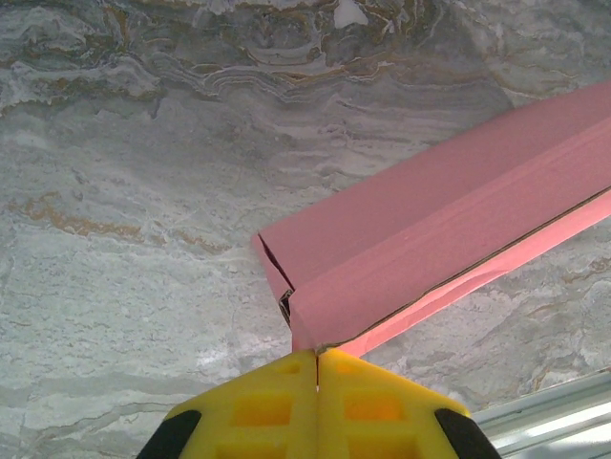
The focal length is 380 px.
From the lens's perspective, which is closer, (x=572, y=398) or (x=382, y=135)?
(x=382, y=135)

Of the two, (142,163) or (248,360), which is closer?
(142,163)

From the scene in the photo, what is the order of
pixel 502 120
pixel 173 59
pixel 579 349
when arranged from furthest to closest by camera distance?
pixel 579 349
pixel 502 120
pixel 173 59

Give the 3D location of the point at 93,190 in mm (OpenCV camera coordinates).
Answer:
(-127, -23, 217)

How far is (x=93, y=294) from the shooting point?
224 millimetres

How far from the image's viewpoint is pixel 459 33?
246mm

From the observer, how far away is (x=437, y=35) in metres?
0.243

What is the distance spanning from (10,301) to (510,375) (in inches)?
13.38

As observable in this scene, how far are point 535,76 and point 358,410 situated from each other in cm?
27.7

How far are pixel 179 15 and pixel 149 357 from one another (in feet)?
0.676

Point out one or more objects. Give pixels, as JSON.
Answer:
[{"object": "paper box", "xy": [449, 220]}]

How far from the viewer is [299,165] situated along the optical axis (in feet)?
0.777

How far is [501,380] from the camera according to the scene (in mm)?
281

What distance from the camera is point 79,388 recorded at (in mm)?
228

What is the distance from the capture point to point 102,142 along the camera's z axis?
0.215 meters

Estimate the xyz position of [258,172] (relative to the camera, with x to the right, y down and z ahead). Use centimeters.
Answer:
(-3.2, -3.6, 23.3)

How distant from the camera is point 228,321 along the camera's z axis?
24.0 cm

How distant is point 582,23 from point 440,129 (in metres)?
0.130
